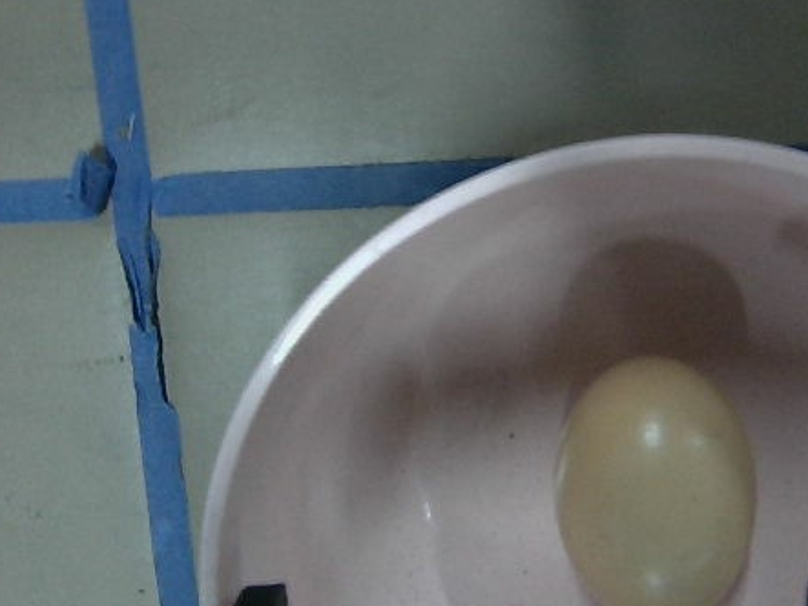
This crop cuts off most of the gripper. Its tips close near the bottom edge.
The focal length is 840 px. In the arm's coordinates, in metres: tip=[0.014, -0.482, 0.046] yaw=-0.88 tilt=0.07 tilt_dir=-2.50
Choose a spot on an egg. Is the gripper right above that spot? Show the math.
Egg: pixel (655, 466)
Where the gripper would land: (528, 509)
Offset right in the image ~ 0.025 m
Offset up in the image ~ 0.022 m
Image right, in the arm's axes = (cos(yaw), sin(yaw)) = (cos(-0.88), sin(-0.88)) = (0.637, -0.771)
Image up, in the arm's axes = (-sin(yaw), cos(yaw)) = (0.771, 0.637)
Move = offset right * image right + offset up * image up = 0.025 * (0.637, -0.771) + 0.022 * (0.771, 0.637) = (0.033, -0.005) m
New position = tip + move = (0.014, -0.482) + (0.033, -0.005) = (0.047, -0.487) m
Length of the move = sqrt(0.033**2 + (-0.005)**2) = 0.033 m
Lined up (within 0.02 m)? 0.033 >= 0.02, so no
